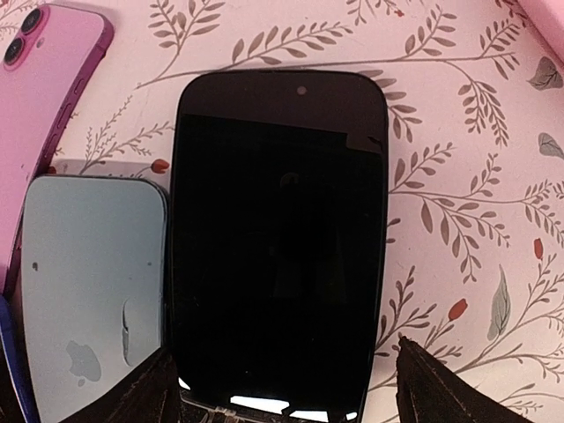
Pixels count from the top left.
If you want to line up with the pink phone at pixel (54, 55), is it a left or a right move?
left
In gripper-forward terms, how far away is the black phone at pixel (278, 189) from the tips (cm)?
2.5 cm
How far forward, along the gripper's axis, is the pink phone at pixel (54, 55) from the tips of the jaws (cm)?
5.6 cm
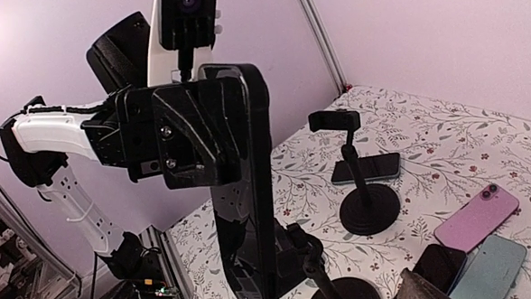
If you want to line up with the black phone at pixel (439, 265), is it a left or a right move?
right
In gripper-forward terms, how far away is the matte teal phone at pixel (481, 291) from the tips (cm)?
12.2 cm
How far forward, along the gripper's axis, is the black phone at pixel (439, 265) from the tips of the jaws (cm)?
19.0 cm
